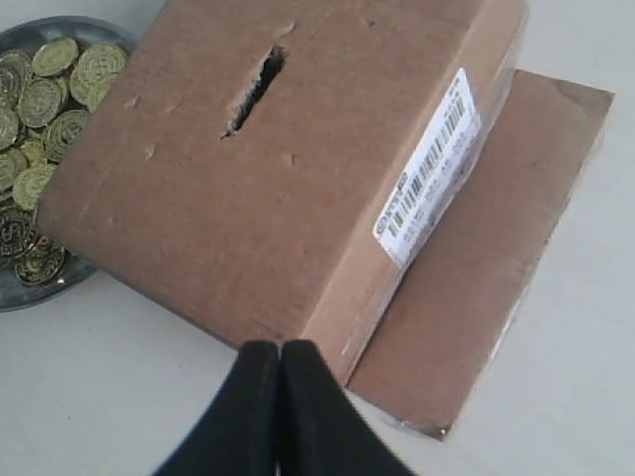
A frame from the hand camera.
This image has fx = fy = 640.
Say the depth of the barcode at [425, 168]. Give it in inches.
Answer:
Around 10.4 in.
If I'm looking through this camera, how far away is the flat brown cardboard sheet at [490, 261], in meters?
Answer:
It's roughly 0.327 m from the lens.
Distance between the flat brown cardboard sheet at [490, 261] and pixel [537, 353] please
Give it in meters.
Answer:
0.047 m
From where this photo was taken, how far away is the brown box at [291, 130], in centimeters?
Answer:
25.4 cm, roughly.
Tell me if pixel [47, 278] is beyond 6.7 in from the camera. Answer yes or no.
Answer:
Yes.
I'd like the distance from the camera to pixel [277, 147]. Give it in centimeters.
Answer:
Pixel [277, 147] sits about 25.3 cm away.
